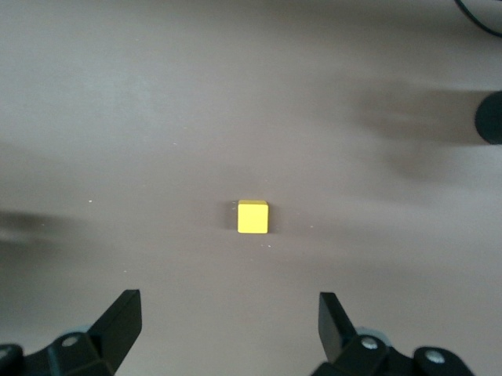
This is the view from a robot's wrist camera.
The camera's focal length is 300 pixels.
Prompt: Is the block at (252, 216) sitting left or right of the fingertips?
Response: right

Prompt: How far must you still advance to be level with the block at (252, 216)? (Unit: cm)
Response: 34.8 cm

